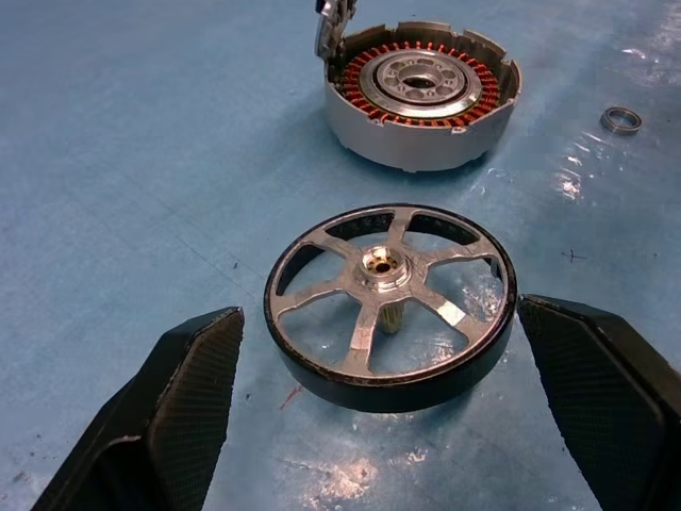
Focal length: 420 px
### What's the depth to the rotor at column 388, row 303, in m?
0.127 meters

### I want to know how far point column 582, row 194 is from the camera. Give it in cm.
20.0 centimeters

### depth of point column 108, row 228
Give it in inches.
7.1 inches

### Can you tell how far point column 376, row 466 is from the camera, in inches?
5.2 inches

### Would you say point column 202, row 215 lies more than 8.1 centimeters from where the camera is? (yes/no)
yes

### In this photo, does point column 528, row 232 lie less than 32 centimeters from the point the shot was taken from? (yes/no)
yes

